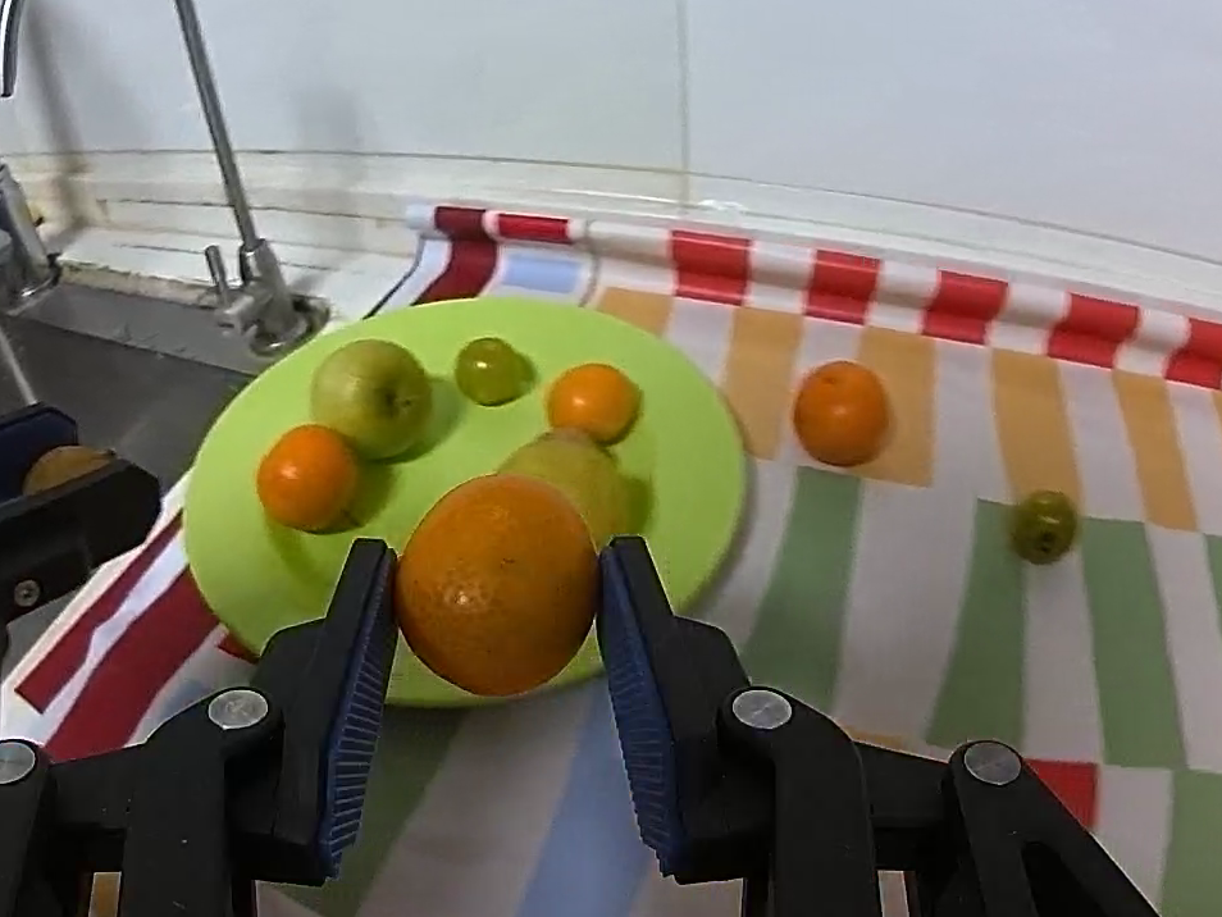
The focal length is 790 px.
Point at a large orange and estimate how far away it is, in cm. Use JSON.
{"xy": [496, 597], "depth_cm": 10.0}
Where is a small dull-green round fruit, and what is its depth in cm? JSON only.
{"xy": [1044, 521], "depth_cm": 23.5}
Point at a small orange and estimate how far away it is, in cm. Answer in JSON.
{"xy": [844, 406], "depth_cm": 28.8}
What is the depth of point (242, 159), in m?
0.517
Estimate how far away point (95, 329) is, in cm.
49.9
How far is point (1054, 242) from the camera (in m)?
0.323
